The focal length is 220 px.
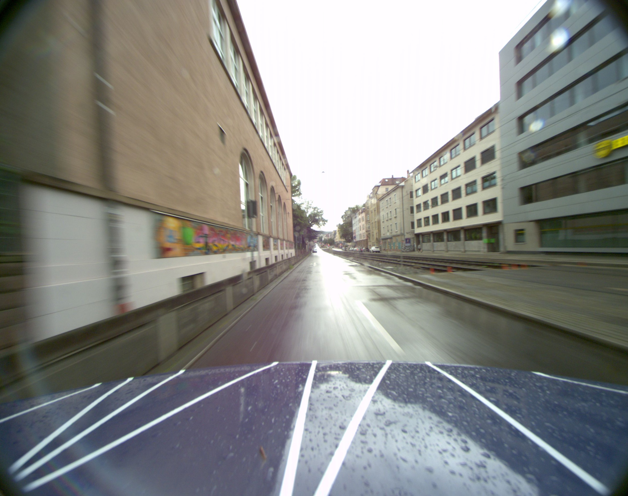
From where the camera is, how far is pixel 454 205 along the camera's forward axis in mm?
32845

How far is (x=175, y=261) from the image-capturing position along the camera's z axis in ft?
21.1

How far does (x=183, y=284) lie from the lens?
23.0 feet

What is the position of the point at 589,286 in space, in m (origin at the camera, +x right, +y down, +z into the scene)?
(7.75, 1.01, 6.23)

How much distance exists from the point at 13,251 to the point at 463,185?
38209mm

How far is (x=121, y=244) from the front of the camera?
186 inches

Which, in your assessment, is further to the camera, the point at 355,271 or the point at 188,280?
the point at 355,271

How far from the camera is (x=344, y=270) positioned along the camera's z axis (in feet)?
44.4

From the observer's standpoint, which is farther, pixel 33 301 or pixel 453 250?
pixel 453 250

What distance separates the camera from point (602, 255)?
50.5 feet

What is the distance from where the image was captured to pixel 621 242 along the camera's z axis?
1516 cm

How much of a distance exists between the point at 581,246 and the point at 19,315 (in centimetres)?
2862

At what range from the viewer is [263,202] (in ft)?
65.3

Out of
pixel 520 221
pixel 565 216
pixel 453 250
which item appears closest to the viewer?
pixel 565 216

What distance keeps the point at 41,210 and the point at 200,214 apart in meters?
4.84

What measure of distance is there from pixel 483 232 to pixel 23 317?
1396 inches

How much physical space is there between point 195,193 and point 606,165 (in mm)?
24902

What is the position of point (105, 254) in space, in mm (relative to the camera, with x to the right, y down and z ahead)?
(-4078, 87, 4297)

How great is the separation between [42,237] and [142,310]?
232 cm

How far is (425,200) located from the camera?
42221mm

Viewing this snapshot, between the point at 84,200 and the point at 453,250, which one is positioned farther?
the point at 453,250

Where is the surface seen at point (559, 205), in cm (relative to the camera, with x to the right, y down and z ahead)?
(1789, -325, 1613)

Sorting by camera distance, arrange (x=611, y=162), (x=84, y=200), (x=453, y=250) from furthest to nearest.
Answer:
(x=453, y=250), (x=611, y=162), (x=84, y=200)
